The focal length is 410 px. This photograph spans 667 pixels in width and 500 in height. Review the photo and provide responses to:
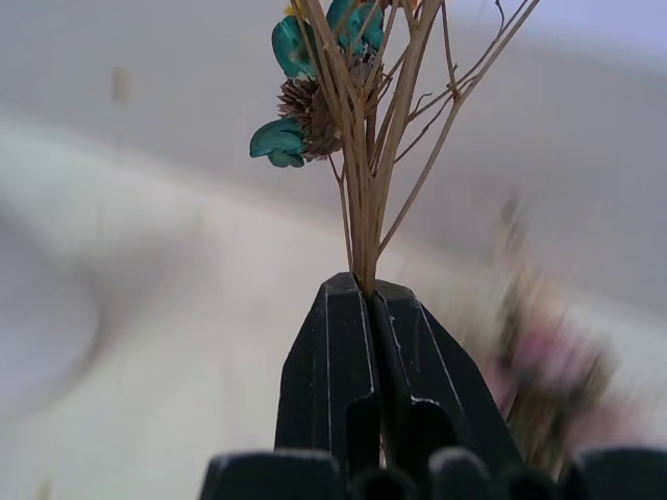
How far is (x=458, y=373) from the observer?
0.212 ft

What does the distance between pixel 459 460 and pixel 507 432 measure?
0.46 inches

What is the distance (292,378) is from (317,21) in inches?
3.12

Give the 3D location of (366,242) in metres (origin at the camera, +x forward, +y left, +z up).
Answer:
(0.094, -0.009, 0.002)

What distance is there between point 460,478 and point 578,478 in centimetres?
1.3

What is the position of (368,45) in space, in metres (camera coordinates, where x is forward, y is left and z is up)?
(0.100, -0.010, 0.050)

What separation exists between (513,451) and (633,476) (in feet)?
0.048

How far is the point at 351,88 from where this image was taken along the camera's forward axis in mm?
96

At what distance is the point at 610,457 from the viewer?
47 mm

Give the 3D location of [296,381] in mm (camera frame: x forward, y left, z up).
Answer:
(63, 5, -21)

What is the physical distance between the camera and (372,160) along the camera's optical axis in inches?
4.00

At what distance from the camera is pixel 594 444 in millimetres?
213

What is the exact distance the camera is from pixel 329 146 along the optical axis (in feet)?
0.347

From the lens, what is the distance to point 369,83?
0.321 ft

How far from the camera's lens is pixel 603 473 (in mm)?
47

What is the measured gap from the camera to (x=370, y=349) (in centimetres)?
6.7
